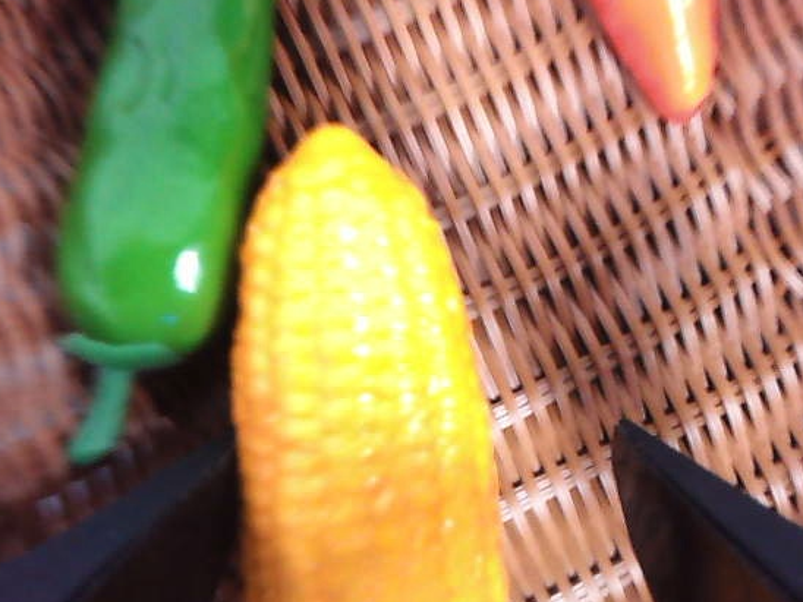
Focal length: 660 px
Prompt: To line the hand up with the green pod at [175, 179], how far left or right, and how far up or down?
Response: 47 mm to the left, 47 mm up

Prompt: Please give the horizontal and the vertical move that line up the jaws with the carrot at [654, 10].
Response: 45 mm to the right, 75 mm up

Prompt: How far is the corn at [364, 400] from the tool's pointing line, up or down, in the wrist camera image?
Response: 17 mm up

Prompt: Is the corn at [364, 400] found on the right side of the jaws from the camera's view? Return a boolean.
Response: false

Prompt: How far ahead, along the approach direction, is the green pod at [175, 179] from the gripper fingers?
Response: 12 mm

